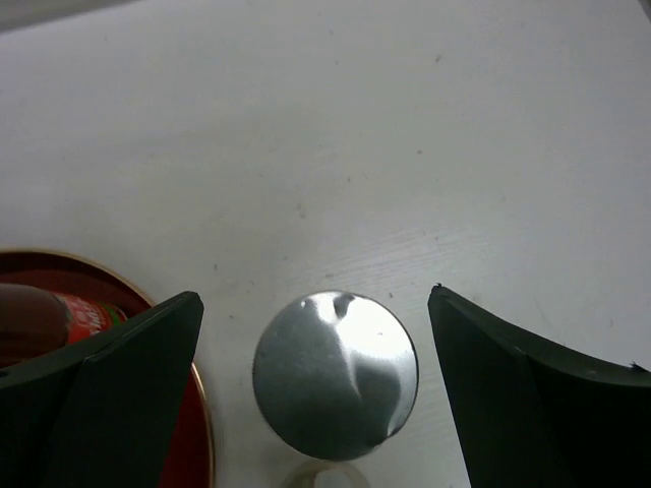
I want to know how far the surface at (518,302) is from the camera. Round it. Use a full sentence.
In camera coordinates, the surface at (518,302) has a depth of 11 inches.
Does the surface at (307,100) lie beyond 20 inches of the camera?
No.
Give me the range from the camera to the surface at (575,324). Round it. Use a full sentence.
The camera is separated from the surface at (575,324) by 11 inches.
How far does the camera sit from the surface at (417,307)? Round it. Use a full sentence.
The surface at (417,307) appears at a camera distance of 11 inches.
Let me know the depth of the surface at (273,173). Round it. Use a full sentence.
The depth at the surface at (273,173) is 13 inches.
